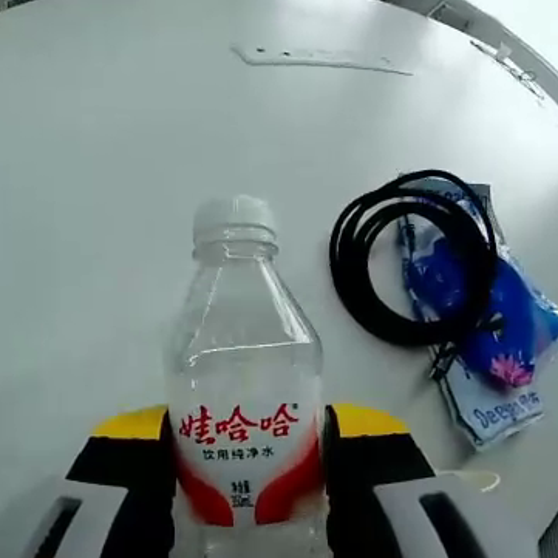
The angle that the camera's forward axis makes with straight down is 30°.
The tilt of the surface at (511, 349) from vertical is 66°.
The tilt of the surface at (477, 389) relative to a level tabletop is 9°.
